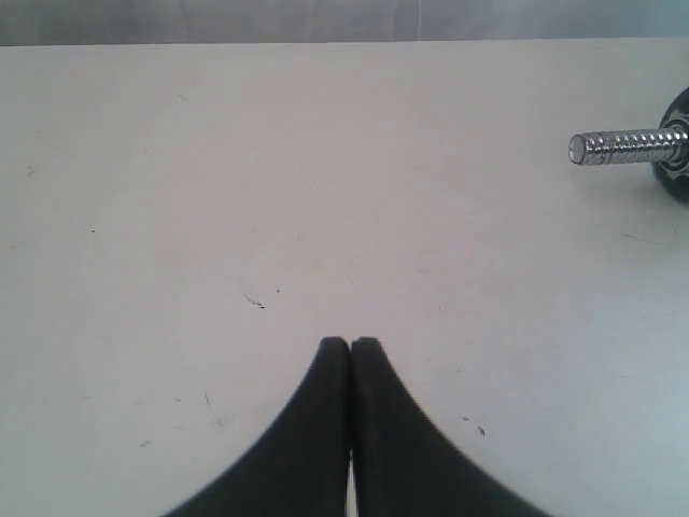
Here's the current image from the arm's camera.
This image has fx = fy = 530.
Query: Depth estimate for the spot at pixel (51, 219), please. In centimetres, please.
Result: roughly 40.8 centimeters
Query: So how much further back is the spot at pixel (505, 98) than the spot at pixel (628, 499), then (centimetres)?
Result: roughly 31.4 centimeters
Query: How far away from the viewer does the spot at pixel (81, 366) sit (centimetres)?
Result: roughly 30.3 centimeters
Query: What is the distance between the camera and the spot at pixel (158, 122) (centimetres)?
Result: roughly 52.7 centimeters
Query: How far does the camera sit from the spot at pixel (48, 431) (centimetres)?
Result: roughly 27.3 centimeters
Query: Could you estimate how far the spot at pixel (468, 162) is from the camera (centimetres)?
Result: roughly 46.5 centimeters
